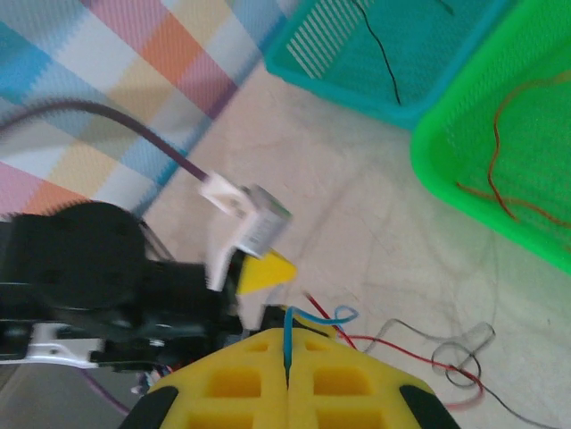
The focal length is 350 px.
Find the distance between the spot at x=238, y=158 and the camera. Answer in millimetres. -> Approx. 606 mm.
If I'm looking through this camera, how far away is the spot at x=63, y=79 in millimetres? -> Approx. 525 mm.
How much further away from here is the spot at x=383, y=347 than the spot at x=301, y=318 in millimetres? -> Approx. 147 mm.
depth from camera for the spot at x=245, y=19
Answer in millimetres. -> Approx. 670 mm.
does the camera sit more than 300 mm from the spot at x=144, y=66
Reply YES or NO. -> YES.
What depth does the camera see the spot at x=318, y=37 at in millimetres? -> Approx. 530 mm.
